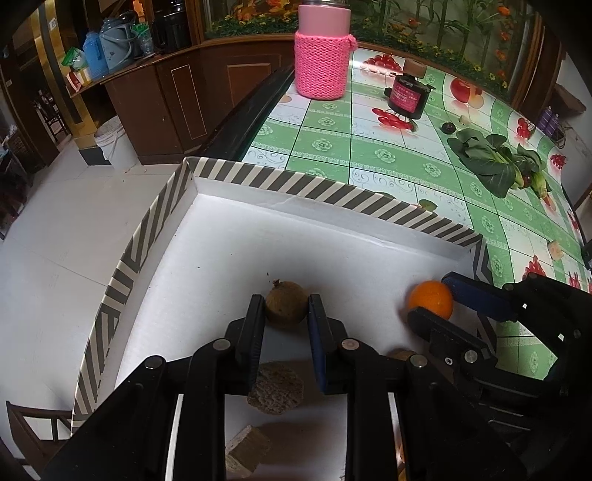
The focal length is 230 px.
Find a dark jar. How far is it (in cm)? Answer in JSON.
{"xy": [407, 98], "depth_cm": 24.3}
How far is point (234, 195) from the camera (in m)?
0.157
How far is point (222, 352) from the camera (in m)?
0.074
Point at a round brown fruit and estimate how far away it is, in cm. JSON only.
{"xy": [287, 309], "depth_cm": 10.9}
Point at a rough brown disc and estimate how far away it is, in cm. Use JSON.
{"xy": [276, 387], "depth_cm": 9.0}
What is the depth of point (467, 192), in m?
0.191
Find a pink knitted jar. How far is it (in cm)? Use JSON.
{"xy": [322, 56], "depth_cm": 21.4}
